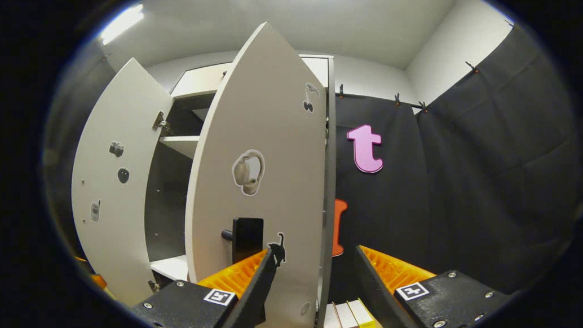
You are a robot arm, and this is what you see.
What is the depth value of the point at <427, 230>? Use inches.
25.2
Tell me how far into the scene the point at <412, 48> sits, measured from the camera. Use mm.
1312
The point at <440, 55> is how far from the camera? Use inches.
38.2
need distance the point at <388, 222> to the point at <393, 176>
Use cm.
25.8
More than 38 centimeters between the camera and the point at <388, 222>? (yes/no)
yes
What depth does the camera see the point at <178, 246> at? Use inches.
21.0
